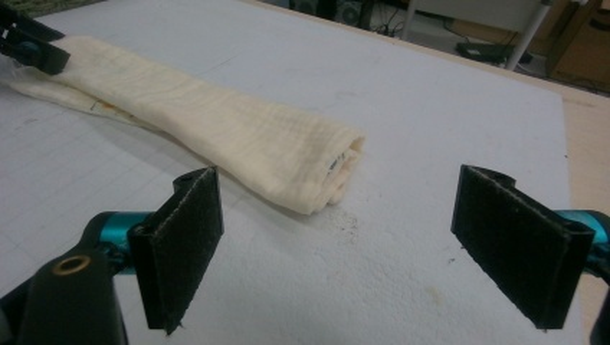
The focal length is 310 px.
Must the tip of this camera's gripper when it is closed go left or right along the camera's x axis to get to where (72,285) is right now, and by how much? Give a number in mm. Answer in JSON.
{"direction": "left", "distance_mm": 47}

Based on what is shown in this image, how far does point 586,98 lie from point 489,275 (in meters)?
0.39

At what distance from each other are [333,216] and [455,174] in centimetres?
10.6

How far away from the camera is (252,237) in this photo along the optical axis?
0.598ft

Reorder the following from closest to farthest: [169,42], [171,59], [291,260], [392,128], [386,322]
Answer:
1. [386,322]
2. [291,260]
3. [392,128]
4. [171,59]
5. [169,42]

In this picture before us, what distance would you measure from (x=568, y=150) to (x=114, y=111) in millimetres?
385

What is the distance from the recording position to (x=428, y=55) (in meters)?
0.39

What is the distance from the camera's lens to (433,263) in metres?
0.18

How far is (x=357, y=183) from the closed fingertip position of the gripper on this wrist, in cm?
11.2

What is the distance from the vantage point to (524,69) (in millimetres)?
1924

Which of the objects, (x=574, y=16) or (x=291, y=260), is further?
(x=574, y=16)

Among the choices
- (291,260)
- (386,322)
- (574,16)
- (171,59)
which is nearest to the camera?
(386,322)

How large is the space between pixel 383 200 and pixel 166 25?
361 mm

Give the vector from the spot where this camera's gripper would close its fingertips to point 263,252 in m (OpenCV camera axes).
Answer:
(-0.032, 0.039, 0.064)

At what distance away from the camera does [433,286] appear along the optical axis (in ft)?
0.55

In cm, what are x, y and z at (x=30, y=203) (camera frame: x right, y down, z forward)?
(-16.5, 1.9, 18.7)

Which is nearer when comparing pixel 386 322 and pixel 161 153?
pixel 386 322

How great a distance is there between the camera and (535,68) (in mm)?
1948

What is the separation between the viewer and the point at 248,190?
208 mm

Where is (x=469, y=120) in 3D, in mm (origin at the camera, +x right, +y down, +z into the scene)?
(153, -48, 290)

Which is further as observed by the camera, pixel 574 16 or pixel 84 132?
pixel 574 16

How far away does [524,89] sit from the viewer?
34.1 cm

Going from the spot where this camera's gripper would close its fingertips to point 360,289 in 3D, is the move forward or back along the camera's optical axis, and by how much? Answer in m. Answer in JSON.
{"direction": "forward", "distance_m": 0.053}

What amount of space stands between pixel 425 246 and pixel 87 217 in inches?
7.93

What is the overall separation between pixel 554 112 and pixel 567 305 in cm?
32.5

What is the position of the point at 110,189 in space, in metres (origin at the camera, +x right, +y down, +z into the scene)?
(-0.125, 0.011, 0.200)

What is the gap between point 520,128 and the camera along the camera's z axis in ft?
0.94
